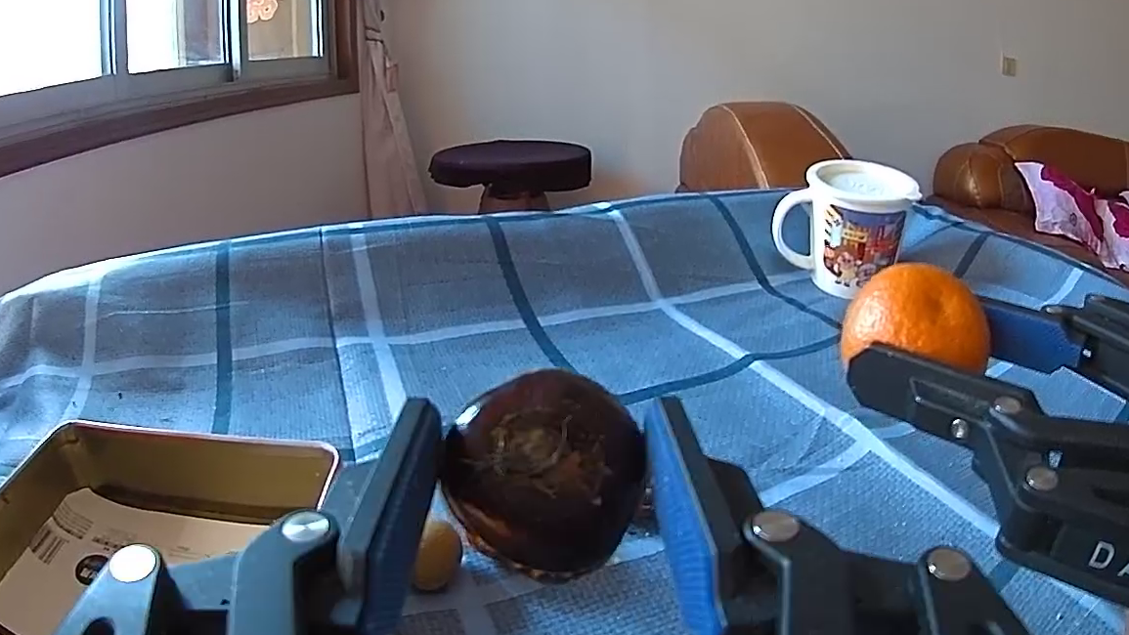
**i wonder if the dark brown round fruit is wider than 0.02 m**
yes

**Please compare the dark brown round fruit and the stool and say which is nearer to the camera.**
The dark brown round fruit is closer.

**How far is the orange at (919,309) from me, looking through this camera?**
Depth: 0.141 m.

**What's the spatial distance between the stool at (517,172) and the orange at (919,309)?**
It comes to 1.972 m.

